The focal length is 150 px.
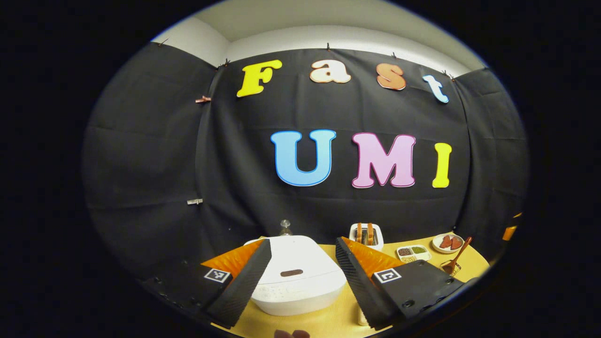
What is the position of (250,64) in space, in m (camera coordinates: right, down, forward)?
(-0.347, -0.822, 0.733)

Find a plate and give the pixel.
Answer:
(448, 242)

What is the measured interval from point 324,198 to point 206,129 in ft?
2.777

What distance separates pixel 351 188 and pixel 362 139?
282 mm

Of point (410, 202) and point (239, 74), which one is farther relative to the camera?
point (239, 74)

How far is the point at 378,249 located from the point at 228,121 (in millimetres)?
1001

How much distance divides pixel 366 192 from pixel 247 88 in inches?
37.40

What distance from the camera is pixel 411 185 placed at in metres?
0.630

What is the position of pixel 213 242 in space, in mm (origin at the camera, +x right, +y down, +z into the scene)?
(-588, 552, 780)

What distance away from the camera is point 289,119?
2.394 ft

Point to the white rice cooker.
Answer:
[296, 274]

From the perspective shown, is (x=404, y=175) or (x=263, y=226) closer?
(x=404, y=175)

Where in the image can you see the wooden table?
(328, 319)

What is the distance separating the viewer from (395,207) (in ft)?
2.130

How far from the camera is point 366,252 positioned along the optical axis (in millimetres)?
99

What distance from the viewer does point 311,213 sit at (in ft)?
2.416

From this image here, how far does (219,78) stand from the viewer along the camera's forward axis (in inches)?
30.09

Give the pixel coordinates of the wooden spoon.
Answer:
(451,265)

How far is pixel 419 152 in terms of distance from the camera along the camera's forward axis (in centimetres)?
61.0

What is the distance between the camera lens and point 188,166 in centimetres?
71.4
